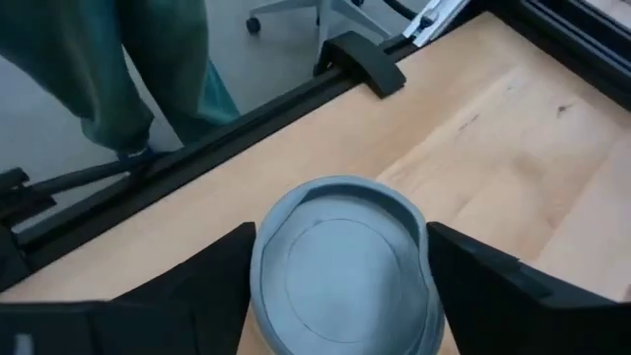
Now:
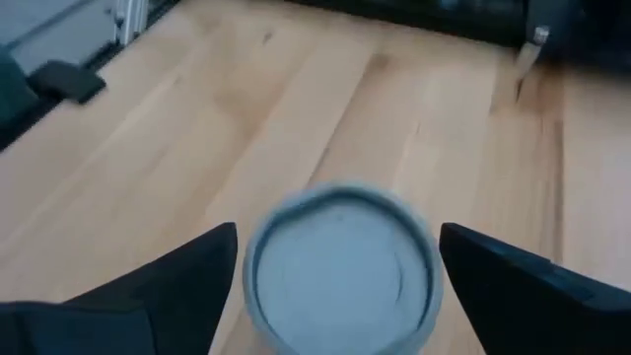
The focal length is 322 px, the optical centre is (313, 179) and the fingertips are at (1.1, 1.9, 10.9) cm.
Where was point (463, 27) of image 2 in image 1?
out of view
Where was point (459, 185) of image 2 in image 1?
out of view
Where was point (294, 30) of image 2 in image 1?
[590, 115]
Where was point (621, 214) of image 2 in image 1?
out of view
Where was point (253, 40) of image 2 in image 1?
[547, 108]
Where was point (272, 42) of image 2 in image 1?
[567, 119]
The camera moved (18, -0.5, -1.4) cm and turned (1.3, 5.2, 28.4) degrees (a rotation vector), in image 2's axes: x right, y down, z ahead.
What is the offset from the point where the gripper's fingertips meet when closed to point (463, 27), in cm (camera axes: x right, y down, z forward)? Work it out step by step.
Same point in image 1: out of view, so can't triangulate
Estimated depth ≈ 28.4 cm
Right of the camera ≈ 13.4 cm
Down from the camera ≈ -13.5 cm
From the fingertips = (right, down, depth) − fingertips = (13.4, -13.5, 28.4) − (1.1, 1.9, 10.9) = (12.3, -15.4, 17.5) cm
Would closing now pinch that exact spot? no
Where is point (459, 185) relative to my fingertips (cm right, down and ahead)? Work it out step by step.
Same point in image 1: out of view, so can't triangulate
Estimated depth ≈ 19.8 cm
Right of the camera = (x − centre x) × depth ÷ focal length = (459 − 313) × 19.8 ÷ 322 = 9.0 cm
Down from the camera = (y − centre y) × depth ÷ focal length = (185 − 179) × 19.8 ÷ 322 = 0.4 cm
From the fingertips = (right, down, depth) − fingertips = (9.0, 0.4, 19.8) − (1.1, 1.9, 10.9) = (7.9, -1.5, 8.9) cm
Would closing now pinch that exact spot? no
